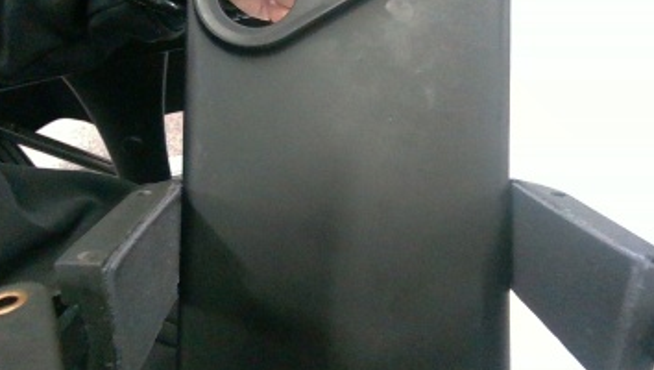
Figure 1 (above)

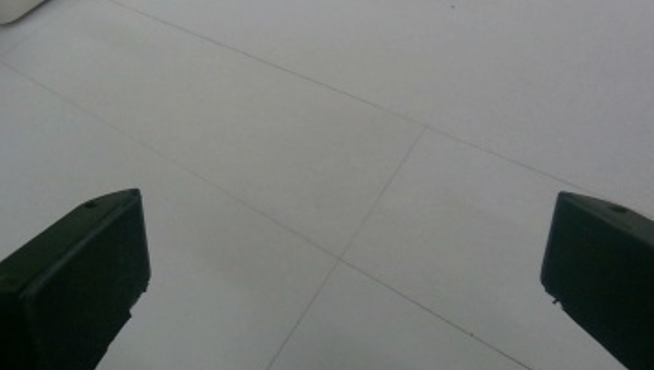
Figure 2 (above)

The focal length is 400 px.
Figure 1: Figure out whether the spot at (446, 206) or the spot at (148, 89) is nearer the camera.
the spot at (446, 206)
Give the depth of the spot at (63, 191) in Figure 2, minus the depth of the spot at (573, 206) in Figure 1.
14.6 cm
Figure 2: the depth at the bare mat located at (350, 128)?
roughly 23.4 cm
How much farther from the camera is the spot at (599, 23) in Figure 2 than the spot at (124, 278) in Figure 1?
20.3 cm
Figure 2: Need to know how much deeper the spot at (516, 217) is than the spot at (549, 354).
roughly 3.2 cm
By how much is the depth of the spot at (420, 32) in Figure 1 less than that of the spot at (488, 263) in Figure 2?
10.5 cm
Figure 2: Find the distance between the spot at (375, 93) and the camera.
roughly 24.6 cm
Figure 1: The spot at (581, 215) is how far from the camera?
roughly 7.4 cm
